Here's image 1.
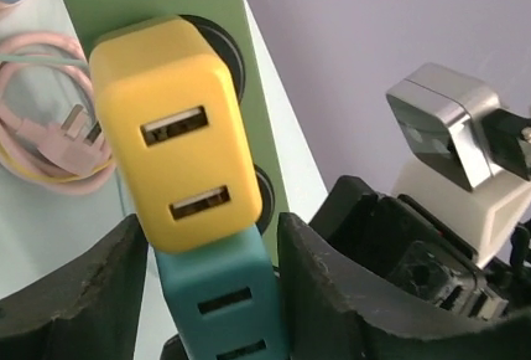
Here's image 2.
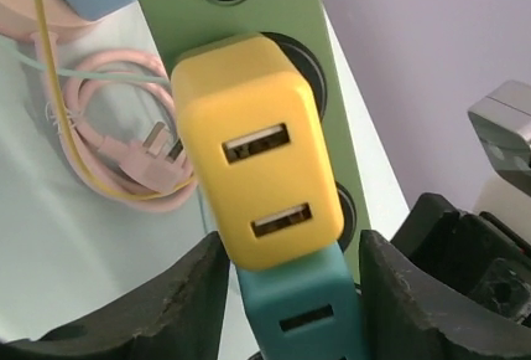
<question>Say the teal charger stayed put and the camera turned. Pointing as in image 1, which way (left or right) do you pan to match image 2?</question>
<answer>Left</answer>
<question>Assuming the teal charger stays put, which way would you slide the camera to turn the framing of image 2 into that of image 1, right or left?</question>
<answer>Right</answer>
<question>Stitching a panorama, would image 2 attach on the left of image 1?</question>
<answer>Yes</answer>
